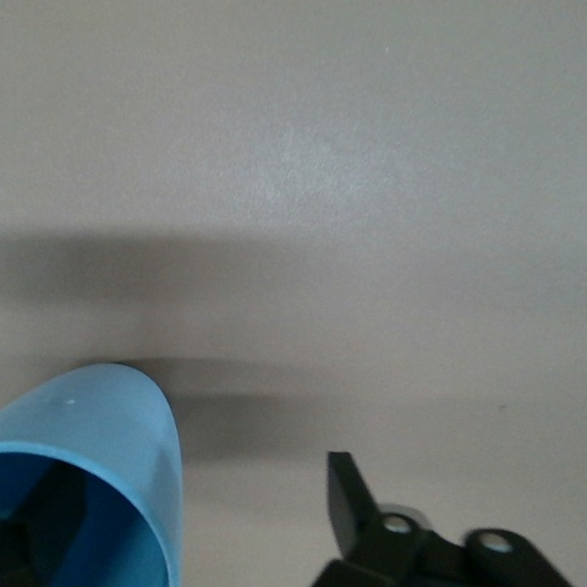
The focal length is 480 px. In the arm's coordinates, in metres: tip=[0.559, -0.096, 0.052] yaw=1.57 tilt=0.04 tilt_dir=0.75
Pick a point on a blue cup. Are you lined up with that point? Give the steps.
Blue cup: pixel (102, 418)
Going straight down, the gripper lands at: (208, 411)
Error right in the picture: about -0.031 m
Error up in the picture: about 0.025 m
Picture right, in the arm's axes = (cos(yaw), sin(yaw)) = (cos(1.57), sin(1.57)) = (0.001, 1.000)
Picture up, in the arm's axes = (-sin(yaw), cos(yaw)) = (-1.000, 0.001)
Move = error right * picture right + error up * picture up = -0.031 * (0.001, 1.000) + 0.025 * (-1.000, 0.001) = (-0.025, -0.031) m
Goal = tip + move = (0.559, -0.096) + (-0.025, -0.031) = (0.534, -0.127) m
Length of the move = sqrt((-0.025)^2 + (-0.031)^2) = 0.040 m
Lined up (within 0.02 m)? 0.040 >= 0.02, so no
